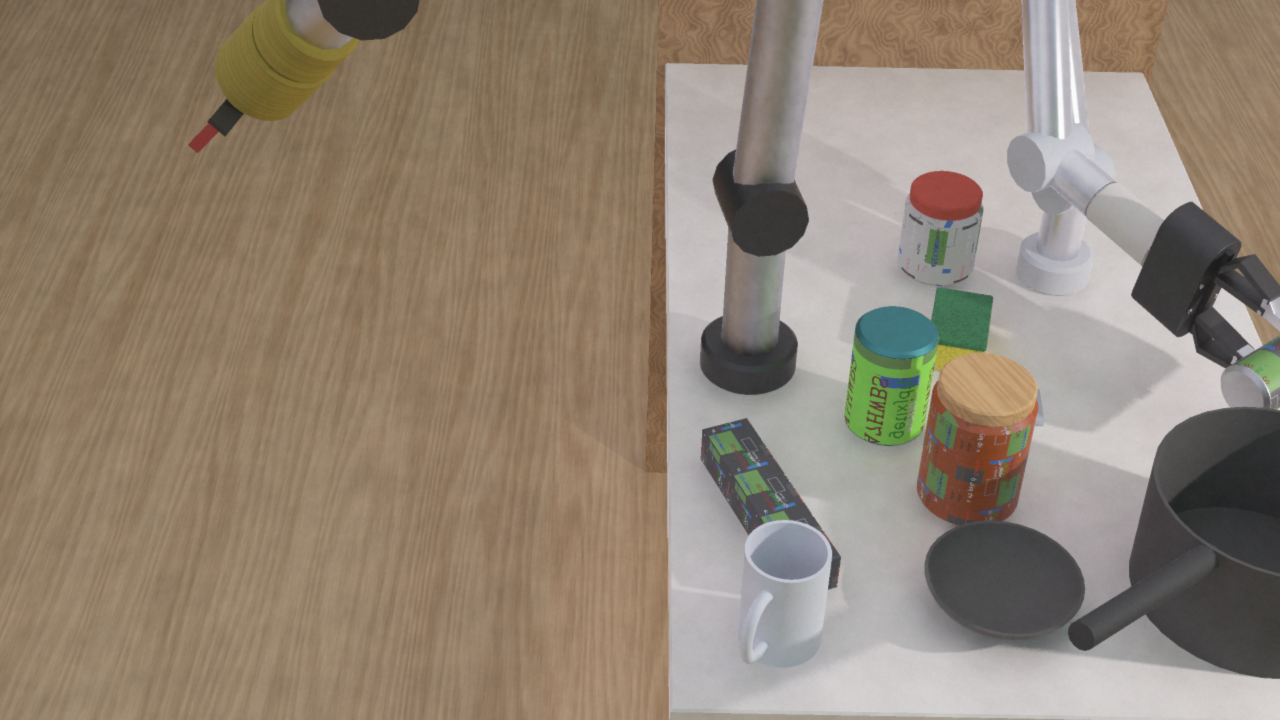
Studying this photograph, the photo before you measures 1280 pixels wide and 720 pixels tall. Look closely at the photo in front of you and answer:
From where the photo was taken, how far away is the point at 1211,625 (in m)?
1.340

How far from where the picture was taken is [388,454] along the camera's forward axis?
2.546 meters

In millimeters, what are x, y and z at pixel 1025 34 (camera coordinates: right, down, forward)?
(367, -310, 1628)

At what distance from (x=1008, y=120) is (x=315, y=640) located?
111.1 centimetres

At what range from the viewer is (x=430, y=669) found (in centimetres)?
222.7

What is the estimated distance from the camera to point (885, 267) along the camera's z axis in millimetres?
1772

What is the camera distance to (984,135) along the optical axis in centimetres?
197.7

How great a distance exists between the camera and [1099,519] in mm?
1488

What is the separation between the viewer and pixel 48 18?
356.9cm

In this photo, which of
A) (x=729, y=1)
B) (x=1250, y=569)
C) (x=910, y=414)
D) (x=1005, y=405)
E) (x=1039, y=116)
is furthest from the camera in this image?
(x=729, y=1)

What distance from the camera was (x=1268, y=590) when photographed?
1.292 m

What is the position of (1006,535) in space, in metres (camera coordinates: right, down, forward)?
(0.309, 0.148, 1.441)

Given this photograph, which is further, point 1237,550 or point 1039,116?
point 1039,116

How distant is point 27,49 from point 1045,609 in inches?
107.47

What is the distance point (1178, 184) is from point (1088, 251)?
234 mm

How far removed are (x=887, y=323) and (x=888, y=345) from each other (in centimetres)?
3.1

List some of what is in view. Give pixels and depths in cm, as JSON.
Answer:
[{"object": "mug", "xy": [783, 604], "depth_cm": 130.6}]

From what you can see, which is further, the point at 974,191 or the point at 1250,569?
the point at 974,191
